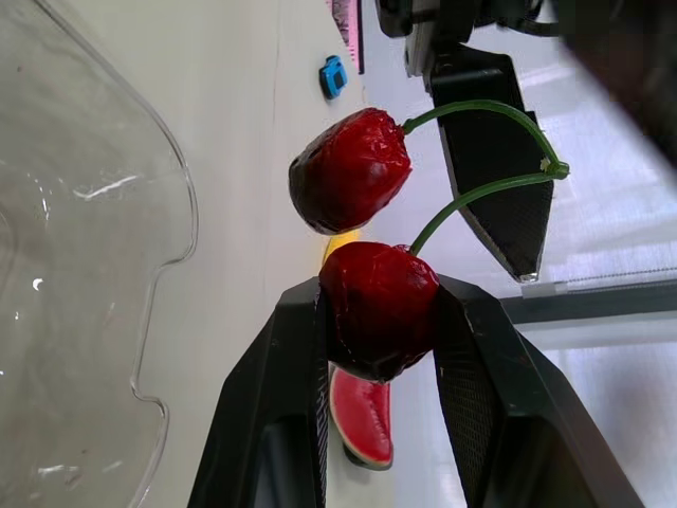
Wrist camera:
1. Is the spot at <341, 199> or is the stem joint at <561, 169> the farther one from the camera?
the stem joint at <561, 169>
2. Estimate how far from the lens the free cherry at <349, 173> is. Measure in cm.
8.5 centimeters
3. Say the depth of the spot at <637, 367>. Measure in cm.
69.5 centimeters
4. The spot at <62, 186> nearer to the lens than the spot at <269, 25>? Yes or no?
yes
